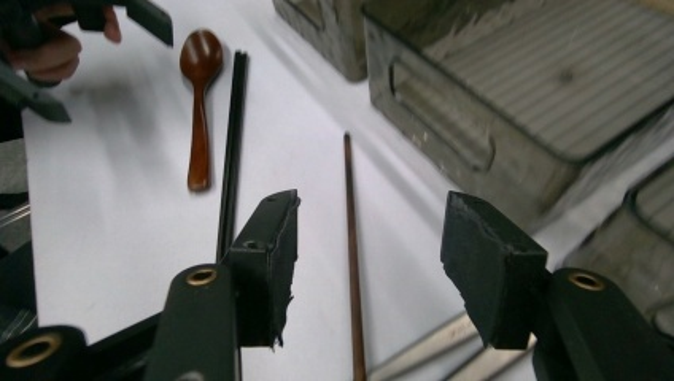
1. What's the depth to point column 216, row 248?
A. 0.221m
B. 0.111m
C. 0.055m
A.
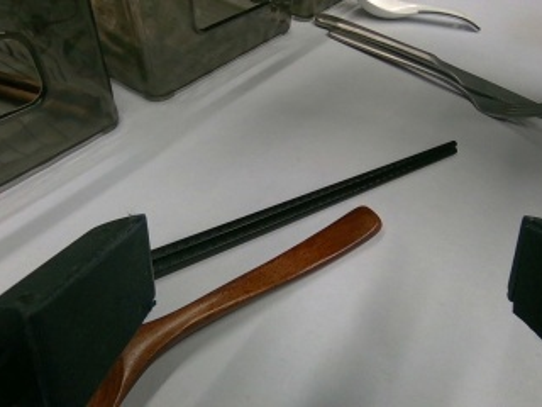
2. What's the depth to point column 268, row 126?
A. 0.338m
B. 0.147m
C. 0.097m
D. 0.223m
D.
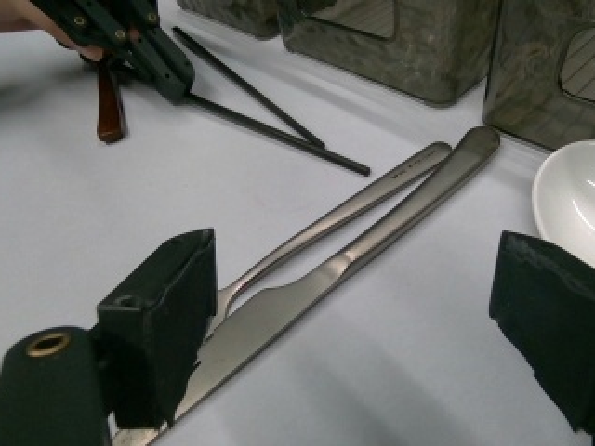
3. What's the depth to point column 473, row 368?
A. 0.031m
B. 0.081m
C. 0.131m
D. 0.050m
C.
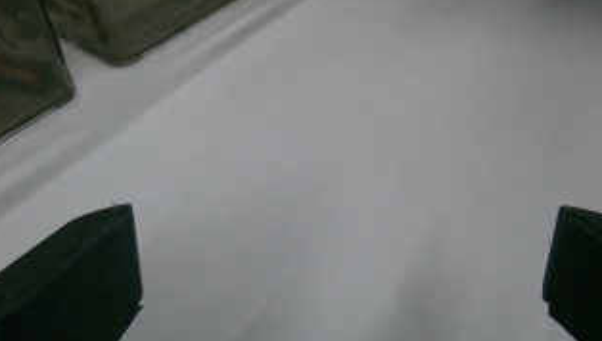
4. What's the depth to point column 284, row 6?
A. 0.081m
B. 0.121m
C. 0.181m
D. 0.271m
D.
